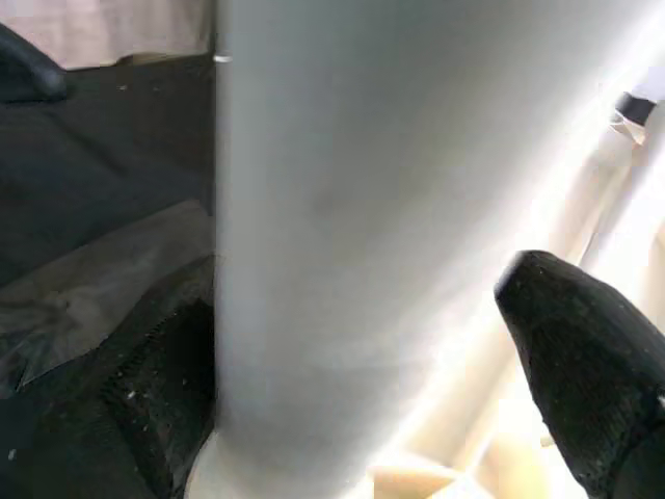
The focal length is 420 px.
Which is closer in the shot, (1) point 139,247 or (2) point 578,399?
(2) point 578,399

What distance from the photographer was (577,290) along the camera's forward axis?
0.072m

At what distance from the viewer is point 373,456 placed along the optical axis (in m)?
0.078

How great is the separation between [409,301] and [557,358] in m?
0.035

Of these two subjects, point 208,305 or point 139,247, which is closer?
point 208,305

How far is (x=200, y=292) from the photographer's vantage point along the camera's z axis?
0.069 meters

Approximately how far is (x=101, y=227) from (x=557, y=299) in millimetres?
253

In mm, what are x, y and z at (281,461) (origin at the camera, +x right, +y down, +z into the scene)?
(-9, 38, 73)

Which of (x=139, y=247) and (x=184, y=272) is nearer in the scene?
(x=184, y=272)

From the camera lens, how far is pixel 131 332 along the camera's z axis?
0.065m

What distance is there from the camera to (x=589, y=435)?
0.211 feet

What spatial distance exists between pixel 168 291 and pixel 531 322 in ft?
0.215

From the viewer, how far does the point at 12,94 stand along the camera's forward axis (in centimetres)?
16.3

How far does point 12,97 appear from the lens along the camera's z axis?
0.164 meters

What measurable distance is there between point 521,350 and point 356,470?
38 mm

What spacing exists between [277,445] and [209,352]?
20mm

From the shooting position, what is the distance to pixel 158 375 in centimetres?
6.2

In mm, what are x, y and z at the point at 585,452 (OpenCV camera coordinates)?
(39, 32, 65)

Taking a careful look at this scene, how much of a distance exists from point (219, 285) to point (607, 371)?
0.061m

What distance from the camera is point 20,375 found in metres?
0.180

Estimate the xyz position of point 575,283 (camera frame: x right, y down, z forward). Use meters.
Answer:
(0.043, 0.006, 0.073)
